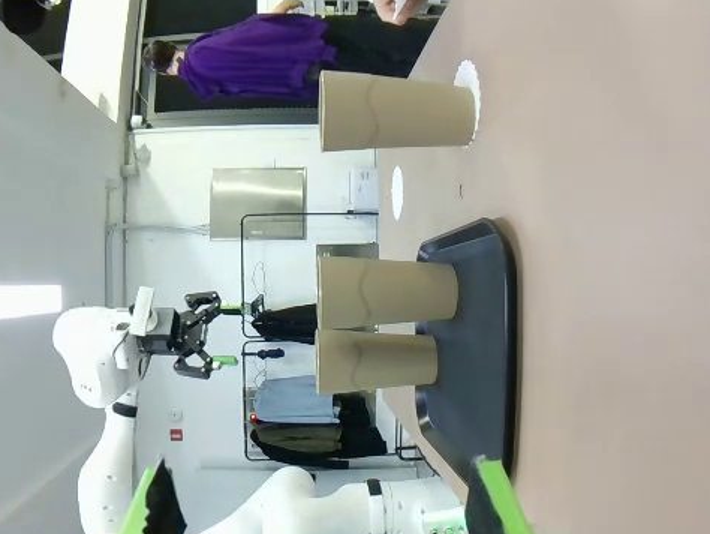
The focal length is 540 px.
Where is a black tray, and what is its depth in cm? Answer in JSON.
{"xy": [466, 410], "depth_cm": 56.0}
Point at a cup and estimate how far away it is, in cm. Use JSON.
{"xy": [366, 113], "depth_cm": 49.9}
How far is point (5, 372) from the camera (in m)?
2.554
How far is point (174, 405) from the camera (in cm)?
432.1
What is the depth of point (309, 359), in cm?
430.1
